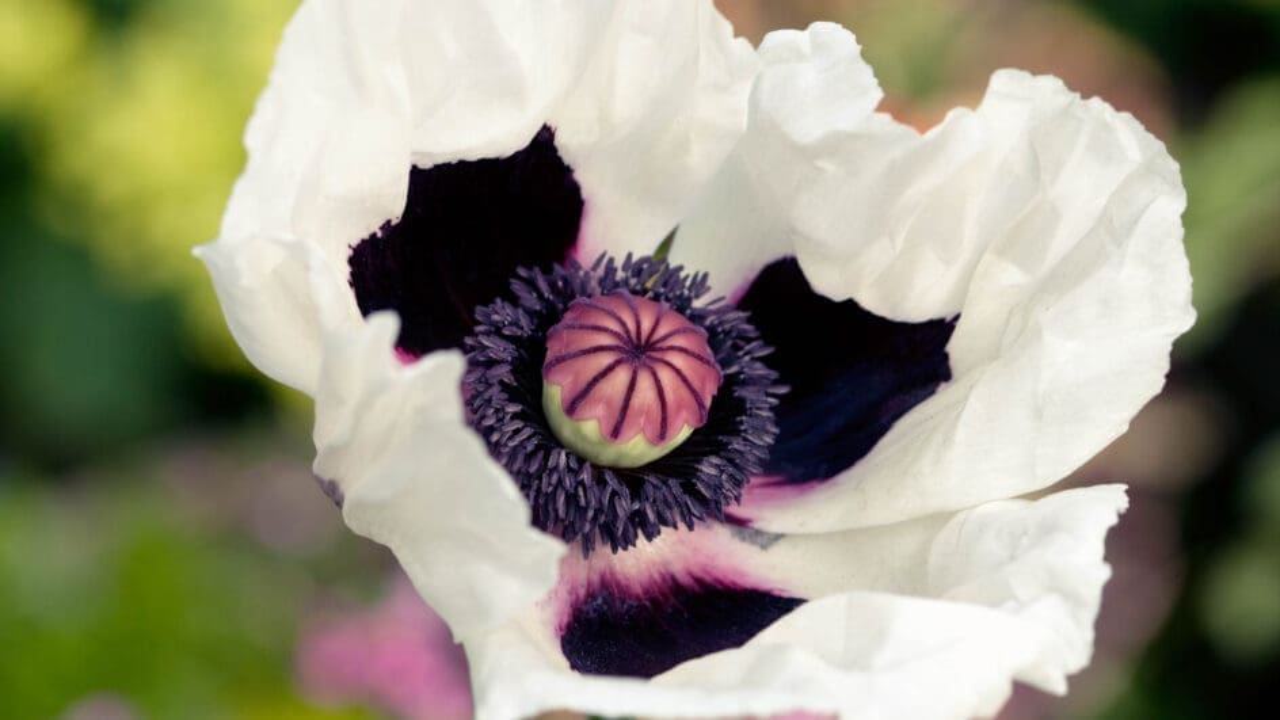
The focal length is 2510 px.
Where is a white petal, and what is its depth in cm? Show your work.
Location: (1016, 290)
Opposite edges: (898, 518), (1093, 99)
Size in the image = √((1093 − 898)² + (518 − 99)²) = 462 px
Real size ≈ 5.3 cm
Distance = focal length × real size ÷ size in the image = 2510 × 5.3 ÷ 462 = 28.8 cm
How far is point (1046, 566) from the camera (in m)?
0.26
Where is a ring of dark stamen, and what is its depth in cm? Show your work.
Location: (586, 482)
Opposite edges: (464, 346), (760, 465)
Size in the image = √((760 − 464)² + (465 − 346)²) = 319 px
Real size ≈ 3.9 cm
Distance = focal length × real size ÷ size in the image = 2510 × 3.9 ÷ 319 = 30.7 cm
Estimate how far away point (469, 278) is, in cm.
31.5
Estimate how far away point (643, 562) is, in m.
0.31
